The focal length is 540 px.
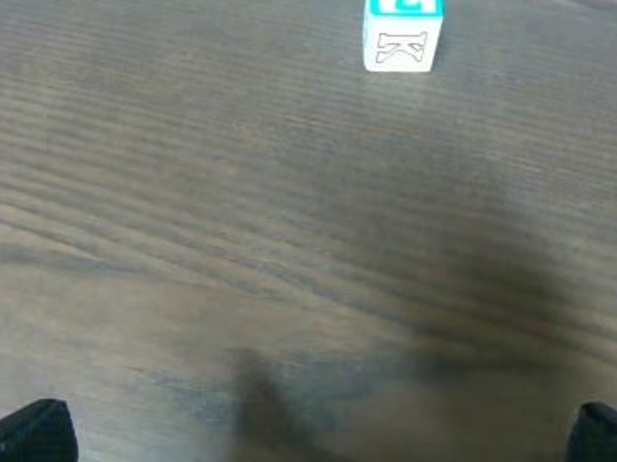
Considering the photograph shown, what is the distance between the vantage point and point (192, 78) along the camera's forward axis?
9.37 inches

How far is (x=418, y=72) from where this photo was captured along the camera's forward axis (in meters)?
0.238

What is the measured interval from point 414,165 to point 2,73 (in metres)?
0.186

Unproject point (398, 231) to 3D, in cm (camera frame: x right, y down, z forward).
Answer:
(3.3, 0.0, 20.0)

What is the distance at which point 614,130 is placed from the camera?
22.1 centimetres

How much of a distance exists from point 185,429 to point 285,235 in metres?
0.075

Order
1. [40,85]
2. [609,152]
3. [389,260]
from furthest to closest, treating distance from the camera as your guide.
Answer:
[40,85]
[609,152]
[389,260]

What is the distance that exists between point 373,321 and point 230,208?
0.226 feet

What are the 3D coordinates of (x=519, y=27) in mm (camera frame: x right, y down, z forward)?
(99, -95, 251)

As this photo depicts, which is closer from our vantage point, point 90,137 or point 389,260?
point 389,260

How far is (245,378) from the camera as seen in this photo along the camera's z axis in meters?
0.176

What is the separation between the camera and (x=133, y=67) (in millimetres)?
242

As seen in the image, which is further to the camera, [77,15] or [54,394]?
[77,15]

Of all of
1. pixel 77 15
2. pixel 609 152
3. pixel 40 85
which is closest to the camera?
pixel 609 152

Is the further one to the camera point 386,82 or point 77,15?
point 77,15

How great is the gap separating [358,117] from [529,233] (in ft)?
0.271

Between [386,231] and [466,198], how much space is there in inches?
1.36

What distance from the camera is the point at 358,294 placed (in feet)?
0.619

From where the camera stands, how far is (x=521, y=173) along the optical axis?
0.211 metres

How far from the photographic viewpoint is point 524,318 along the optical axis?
18.3cm

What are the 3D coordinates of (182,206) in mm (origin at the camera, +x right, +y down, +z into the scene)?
(-48, -9, 207)

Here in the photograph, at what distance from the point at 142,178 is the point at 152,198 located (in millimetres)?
11

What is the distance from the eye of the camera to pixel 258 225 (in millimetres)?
203
